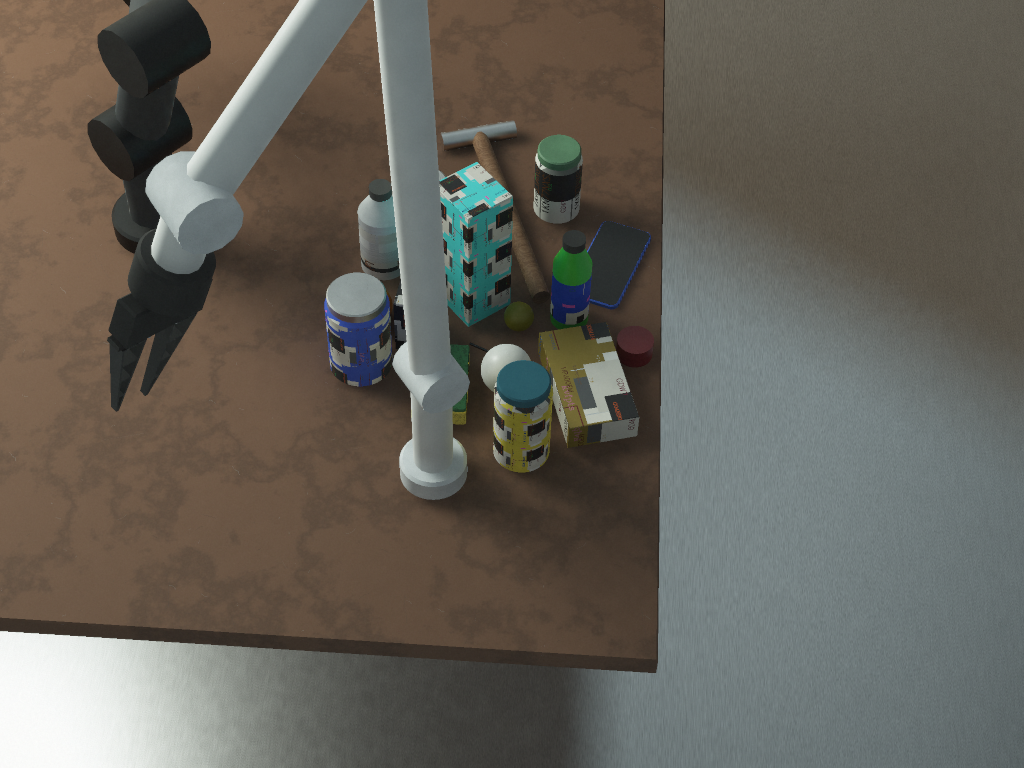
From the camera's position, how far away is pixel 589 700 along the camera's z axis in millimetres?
2991

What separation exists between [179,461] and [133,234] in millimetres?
374

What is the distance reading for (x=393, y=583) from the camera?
6.865 ft

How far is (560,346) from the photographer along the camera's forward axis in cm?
227.7

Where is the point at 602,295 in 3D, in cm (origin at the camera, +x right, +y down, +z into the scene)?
(12.3, -12.0, 237.9)

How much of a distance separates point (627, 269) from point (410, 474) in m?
0.47

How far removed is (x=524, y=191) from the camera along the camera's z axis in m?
2.51

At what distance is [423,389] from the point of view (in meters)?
2.00

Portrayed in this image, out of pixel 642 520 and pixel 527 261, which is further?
pixel 527 261

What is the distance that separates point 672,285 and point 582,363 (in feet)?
4.49

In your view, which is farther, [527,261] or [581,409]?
[527,261]

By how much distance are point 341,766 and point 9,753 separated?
1.807 ft

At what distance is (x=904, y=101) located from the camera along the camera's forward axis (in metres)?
3.96

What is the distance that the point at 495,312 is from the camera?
2.37m

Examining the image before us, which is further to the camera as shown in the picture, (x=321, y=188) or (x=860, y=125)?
(x=860, y=125)

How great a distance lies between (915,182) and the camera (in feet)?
12.47

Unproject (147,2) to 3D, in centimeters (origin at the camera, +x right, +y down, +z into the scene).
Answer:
(-45.4, -47.5, 218.5)
